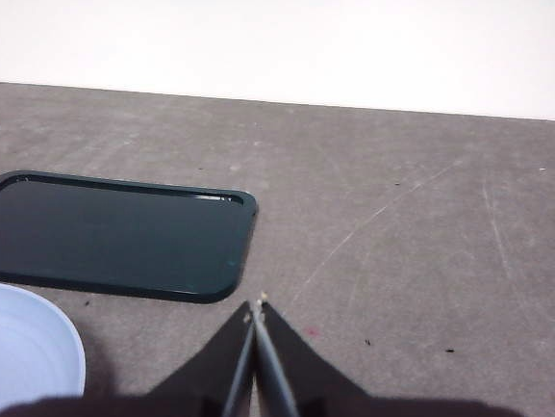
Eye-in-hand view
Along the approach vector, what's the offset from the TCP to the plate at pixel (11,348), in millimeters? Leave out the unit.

125

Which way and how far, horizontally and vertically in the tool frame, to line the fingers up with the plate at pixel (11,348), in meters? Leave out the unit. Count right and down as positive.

(-0.154, 0.097)

